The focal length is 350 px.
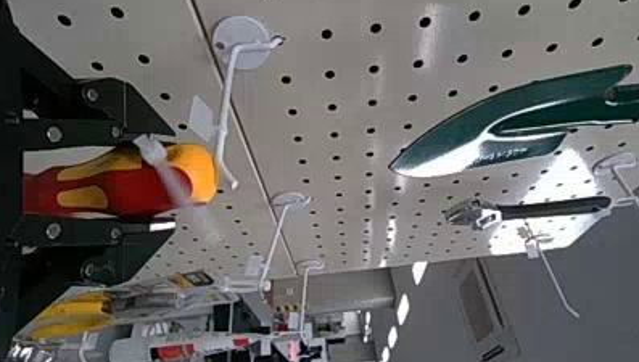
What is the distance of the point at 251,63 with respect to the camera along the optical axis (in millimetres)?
213

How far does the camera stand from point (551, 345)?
248.1 cm

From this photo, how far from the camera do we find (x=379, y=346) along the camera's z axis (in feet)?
16.79

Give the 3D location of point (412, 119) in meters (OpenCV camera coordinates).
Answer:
(0.072, -0.048, 0.271)

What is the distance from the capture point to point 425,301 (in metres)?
4.27

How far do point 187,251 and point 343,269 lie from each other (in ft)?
0.73

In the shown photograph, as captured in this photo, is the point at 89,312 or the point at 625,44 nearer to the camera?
the point at 625,44

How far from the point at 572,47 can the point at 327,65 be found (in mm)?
162

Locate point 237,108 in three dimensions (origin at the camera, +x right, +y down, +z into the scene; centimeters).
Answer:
(-5.8, -5.2, 24.7)

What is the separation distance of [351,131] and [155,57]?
14.6 cm

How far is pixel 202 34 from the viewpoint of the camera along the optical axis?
0.658 feet

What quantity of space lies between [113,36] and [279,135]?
0.12m

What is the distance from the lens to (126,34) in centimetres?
19.6

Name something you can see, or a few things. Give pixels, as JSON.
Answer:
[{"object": "green trowel", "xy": [506, 124]}]

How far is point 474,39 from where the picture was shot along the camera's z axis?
217 mm

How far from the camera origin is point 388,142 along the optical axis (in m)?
0.29

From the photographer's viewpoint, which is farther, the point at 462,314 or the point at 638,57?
the point at 462,314

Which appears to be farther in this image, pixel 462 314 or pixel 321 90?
pixel 462 314
